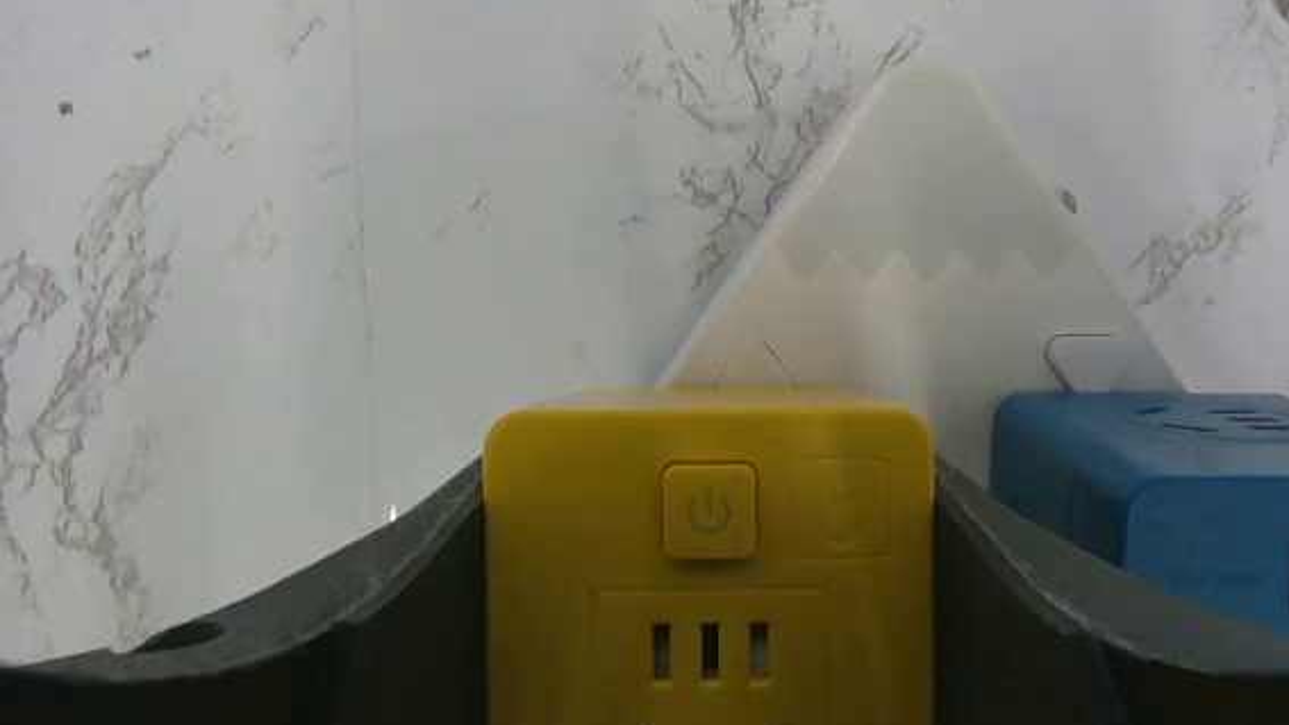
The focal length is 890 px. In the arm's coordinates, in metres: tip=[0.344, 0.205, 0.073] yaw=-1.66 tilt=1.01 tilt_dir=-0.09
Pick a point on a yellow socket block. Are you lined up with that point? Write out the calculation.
Yellow socket block: at (710, 557)
Spot straight below the gripper: (711, 467)
Gap right in the image ≈ 0.000 m
Gap up in the image ≈ -0.012 m
Image right, in the arm's axes = (cos(yaw), sin(yaw)) = (cos(-1.66), sin(-1.66)) = (-0.089, -0.996)
Image up, in the arm's axes = (-sin(yaw), cos(yaw)) = (0.996, -0.089)
Move = gap right × image right + gap up × image up = 0.000 × (-0.089, -0.996) + (-0.012) × (0.996, -0.089) = (-0.012, 0.001) m
Target = tip + move = (0.344, 0.205) + (-0.012, 0.001) = (0.332, 0.206) m
Length of the move = √((-0.012)² + 0.001²) = 0.012 m
Lined up (within 0.02 m)? 0.012 < 0.02, so yes
